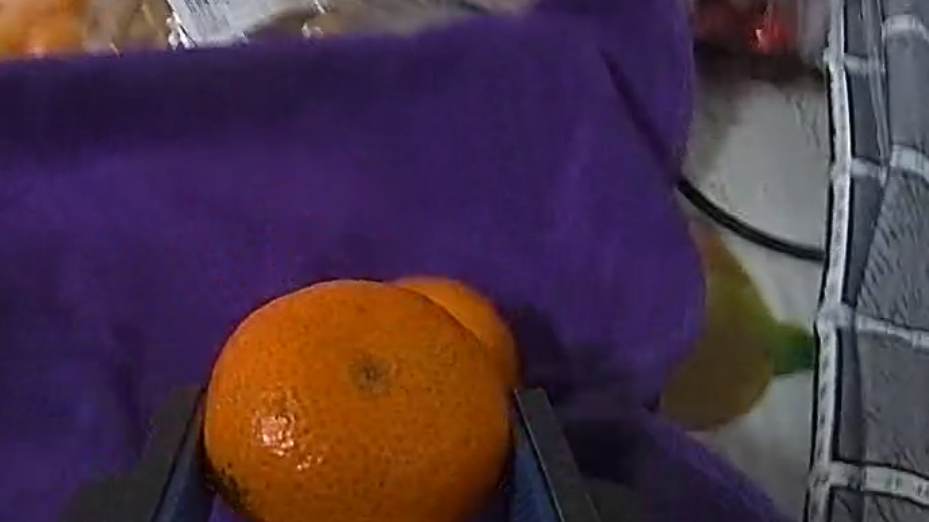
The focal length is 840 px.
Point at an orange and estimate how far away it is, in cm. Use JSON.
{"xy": [357, 429], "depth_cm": 10.0}
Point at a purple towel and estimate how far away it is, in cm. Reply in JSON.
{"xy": [57, 240], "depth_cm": 24.7}
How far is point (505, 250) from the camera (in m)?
0.209
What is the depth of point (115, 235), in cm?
24.5
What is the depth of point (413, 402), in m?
0.103
